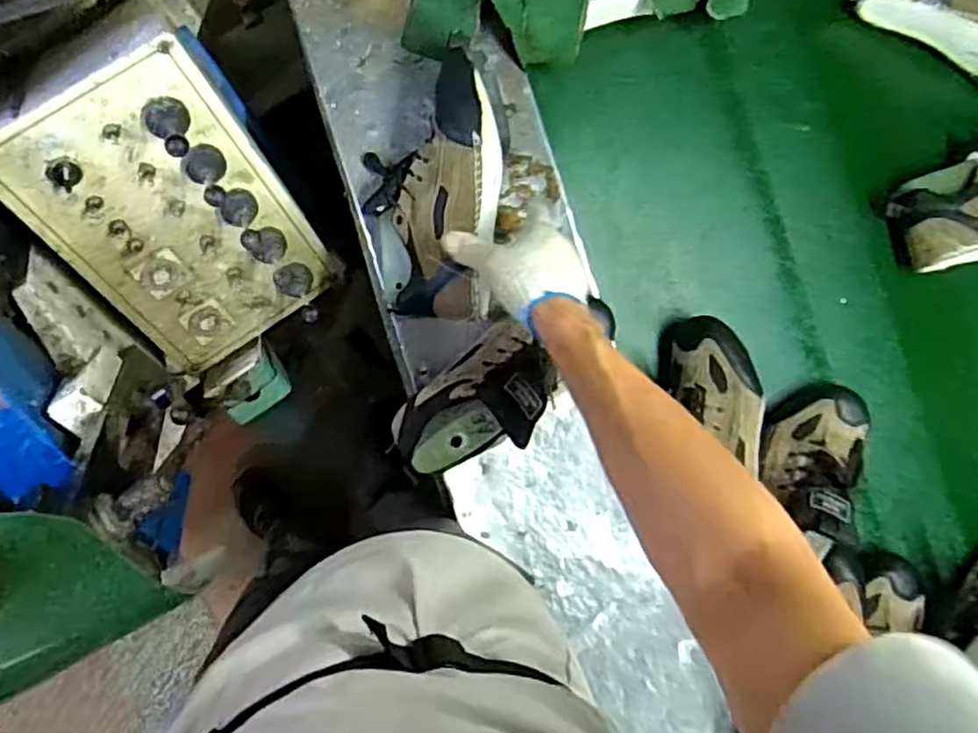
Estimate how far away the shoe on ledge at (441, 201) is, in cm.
73.2
